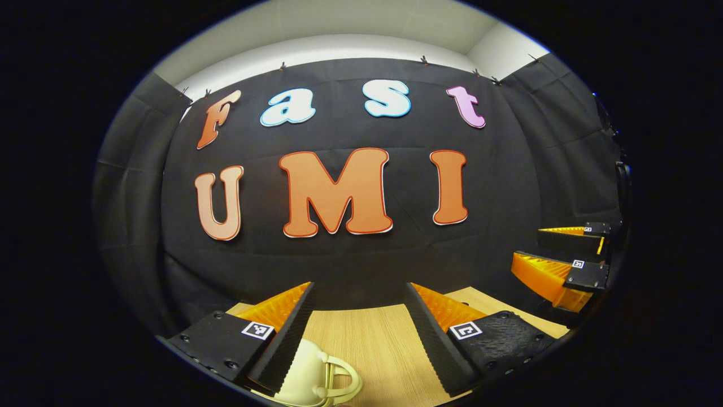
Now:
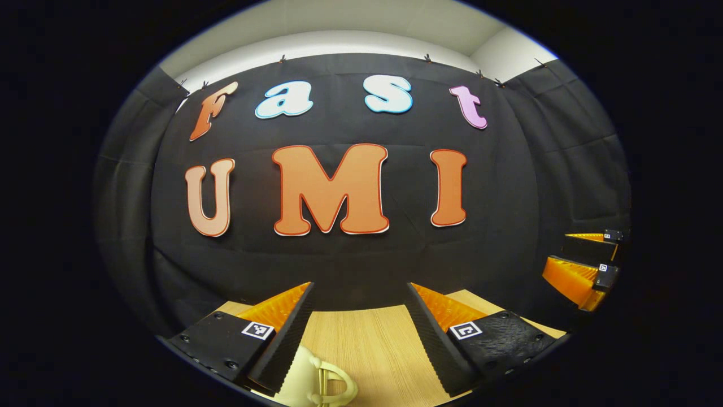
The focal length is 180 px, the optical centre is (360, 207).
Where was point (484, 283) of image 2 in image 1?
[488, 281]
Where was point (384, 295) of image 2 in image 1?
[388, 294]
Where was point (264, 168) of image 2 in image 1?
[271, 174]
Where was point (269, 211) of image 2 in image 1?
[278, 215]
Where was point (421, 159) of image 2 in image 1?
[421, 161]
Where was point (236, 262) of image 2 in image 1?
[247, 263]
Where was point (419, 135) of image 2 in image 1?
[419, 137]
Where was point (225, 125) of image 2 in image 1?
[231, 133]
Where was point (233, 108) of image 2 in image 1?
[238, 116]
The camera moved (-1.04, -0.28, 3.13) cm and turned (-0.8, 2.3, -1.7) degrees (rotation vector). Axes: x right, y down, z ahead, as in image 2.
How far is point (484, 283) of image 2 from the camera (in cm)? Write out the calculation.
Match in image 1: (488, 281)
Lens distortion: too large to triangulate
Depth: about 71.2 cm
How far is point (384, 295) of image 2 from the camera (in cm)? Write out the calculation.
Match in image 1: (388, 294)
Lens distortion: too large to triangulate
Depth: about 64.7 cm
